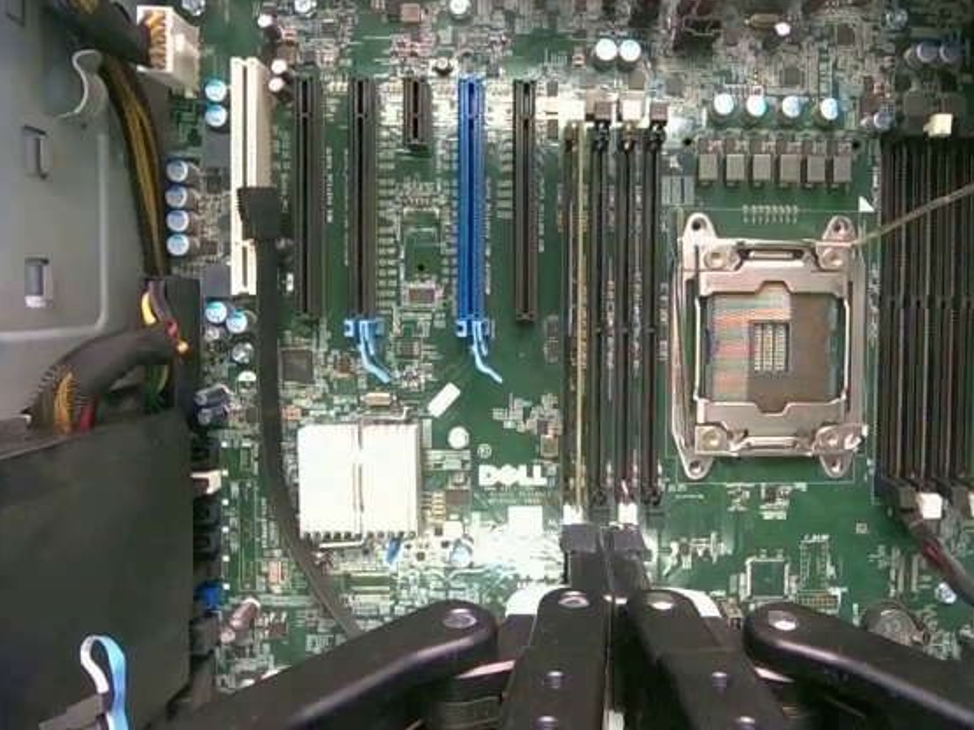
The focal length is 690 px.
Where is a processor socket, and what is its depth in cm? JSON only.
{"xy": [766, 313], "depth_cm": 26.8}
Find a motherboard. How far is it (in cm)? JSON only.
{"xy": [587, 295], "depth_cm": 26.7}
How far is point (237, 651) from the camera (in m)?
0.267
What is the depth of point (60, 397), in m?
0.194
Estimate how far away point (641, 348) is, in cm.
26.8
